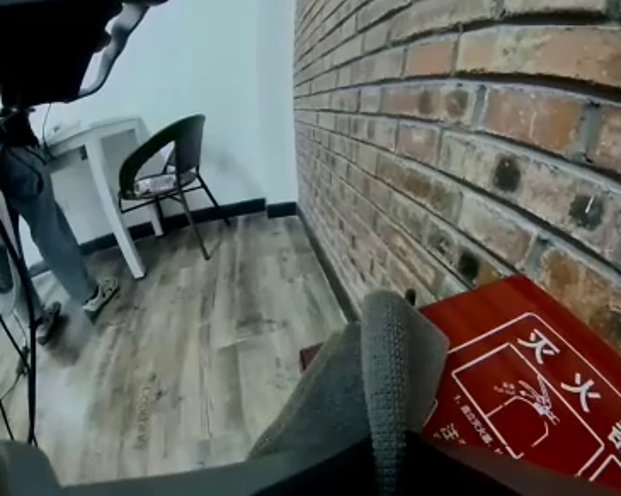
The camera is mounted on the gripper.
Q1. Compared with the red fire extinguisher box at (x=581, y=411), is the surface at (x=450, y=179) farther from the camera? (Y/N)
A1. Y

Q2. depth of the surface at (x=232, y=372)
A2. ~29.4 in

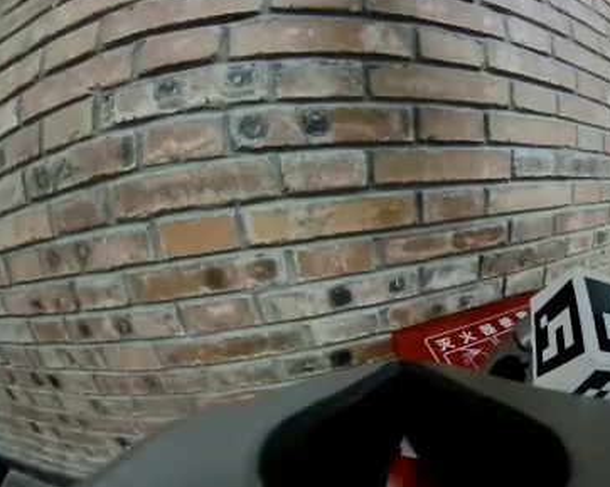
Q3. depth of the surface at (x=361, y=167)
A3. ~12.7 in

